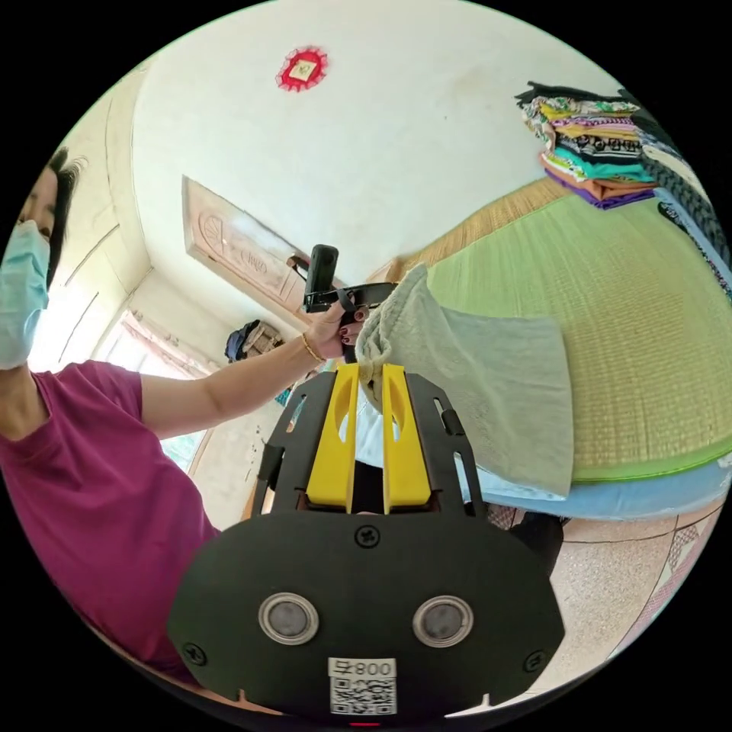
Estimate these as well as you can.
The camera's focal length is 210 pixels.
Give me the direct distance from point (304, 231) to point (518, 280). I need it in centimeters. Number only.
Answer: 135.1
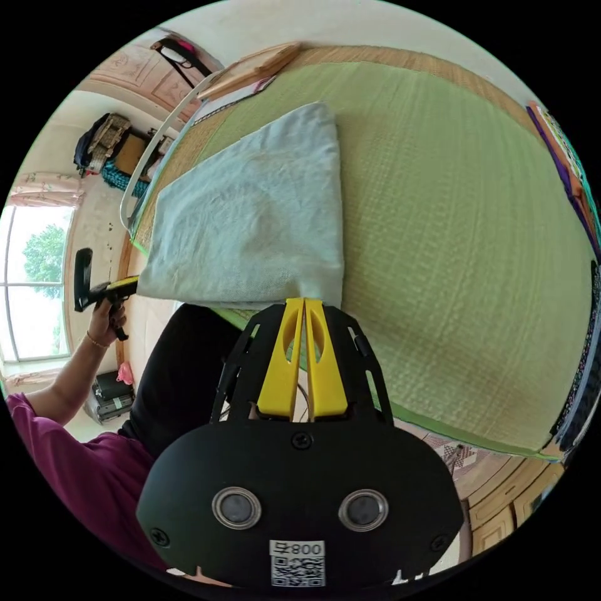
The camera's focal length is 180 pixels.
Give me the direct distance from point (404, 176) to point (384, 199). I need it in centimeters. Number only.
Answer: 5.8
